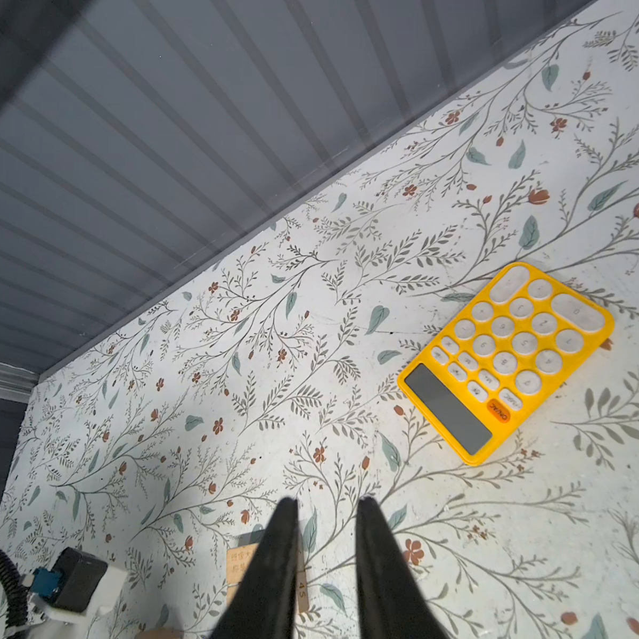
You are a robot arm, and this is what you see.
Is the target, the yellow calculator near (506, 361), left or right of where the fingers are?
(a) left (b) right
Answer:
(b)
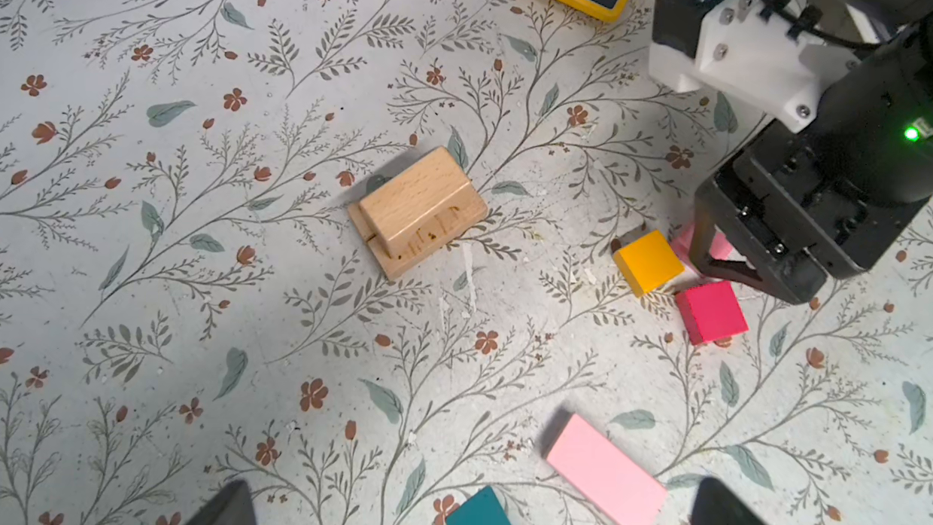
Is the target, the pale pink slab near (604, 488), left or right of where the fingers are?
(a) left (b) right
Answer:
(b)
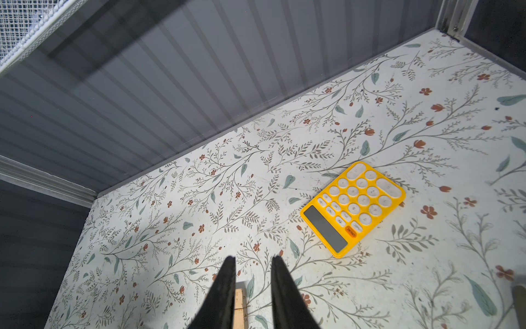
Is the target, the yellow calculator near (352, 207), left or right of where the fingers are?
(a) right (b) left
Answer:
(a)
